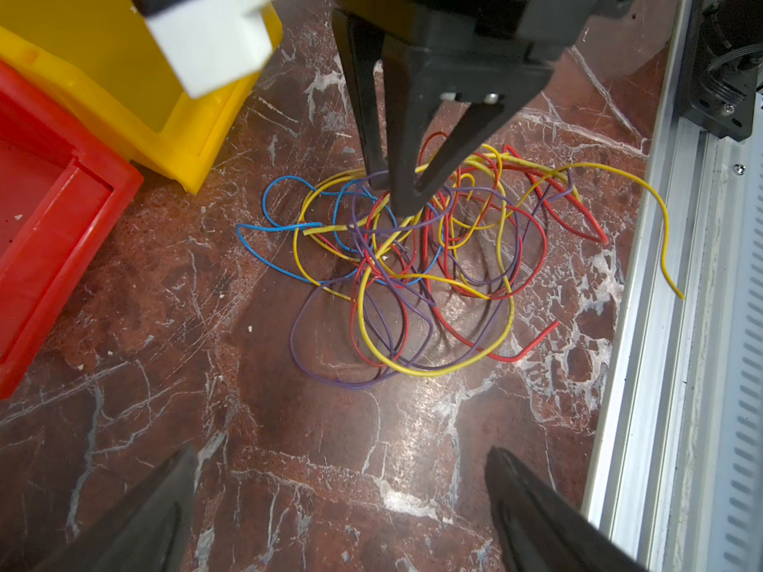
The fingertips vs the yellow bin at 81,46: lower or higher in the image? lower
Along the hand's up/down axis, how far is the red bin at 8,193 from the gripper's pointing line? up 2 inches
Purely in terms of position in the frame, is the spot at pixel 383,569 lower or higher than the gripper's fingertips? lower
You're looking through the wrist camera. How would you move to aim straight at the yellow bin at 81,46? left 7 inches, then up 5 inches
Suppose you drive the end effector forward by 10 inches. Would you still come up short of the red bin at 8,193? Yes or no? no
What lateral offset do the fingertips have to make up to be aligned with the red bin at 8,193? left 8 inches
